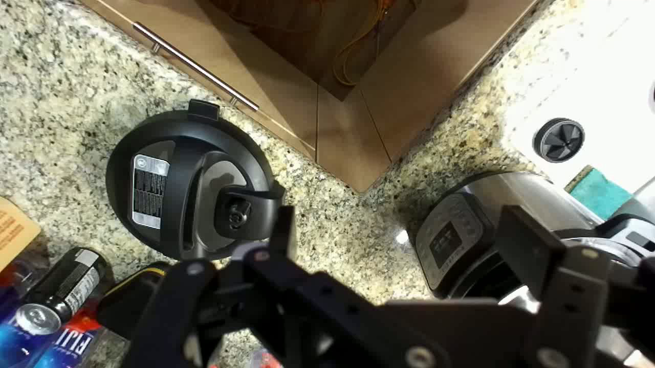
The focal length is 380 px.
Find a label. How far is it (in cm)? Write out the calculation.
Pixel: (87, 284)
Edges: (69, 306), (97, 273)
Span in the image = √((97 − 69)² + (306 − 273)²) = 43 px
True span ≈ 6.5 cm
Depth = focal length × true span ÷ span in the image = 380 × 6.5 ÷ 43 = 57.4 cm
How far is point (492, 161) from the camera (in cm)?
53.7
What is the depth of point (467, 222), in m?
0.436
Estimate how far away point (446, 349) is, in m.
0.082
